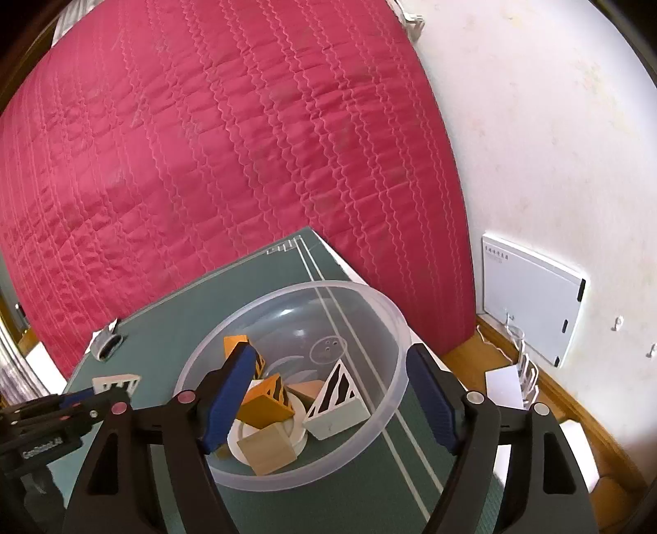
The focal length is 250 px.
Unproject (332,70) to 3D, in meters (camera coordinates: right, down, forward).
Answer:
(0.009, -0.531, 0.486)

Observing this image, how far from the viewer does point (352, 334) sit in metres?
0.246

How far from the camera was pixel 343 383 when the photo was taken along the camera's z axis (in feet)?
0.528

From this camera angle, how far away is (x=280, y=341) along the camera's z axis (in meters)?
0.269

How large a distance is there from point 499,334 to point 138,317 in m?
1.197

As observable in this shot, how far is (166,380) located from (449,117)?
913mm

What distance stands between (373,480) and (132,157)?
75.7 cm

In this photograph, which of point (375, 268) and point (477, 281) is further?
point (477, 281)

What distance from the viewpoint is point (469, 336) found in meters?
0.952

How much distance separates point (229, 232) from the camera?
590 mm

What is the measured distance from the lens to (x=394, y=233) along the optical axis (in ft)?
2.248

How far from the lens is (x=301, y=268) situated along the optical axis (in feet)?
1.394

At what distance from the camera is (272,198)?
1.929 feet

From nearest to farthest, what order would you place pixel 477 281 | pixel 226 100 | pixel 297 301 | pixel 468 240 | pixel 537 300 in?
pixel 297 301
pixel 226 100
pixel 537 300
pixel 468 240
pixel 477 281

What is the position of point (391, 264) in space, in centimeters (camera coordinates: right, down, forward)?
(18.0, -3.9, 71.6)

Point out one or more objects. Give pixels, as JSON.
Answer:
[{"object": "bowl", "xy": [393, 329]}]

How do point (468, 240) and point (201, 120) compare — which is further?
point (468, 240)

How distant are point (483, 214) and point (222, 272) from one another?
771 millimetres
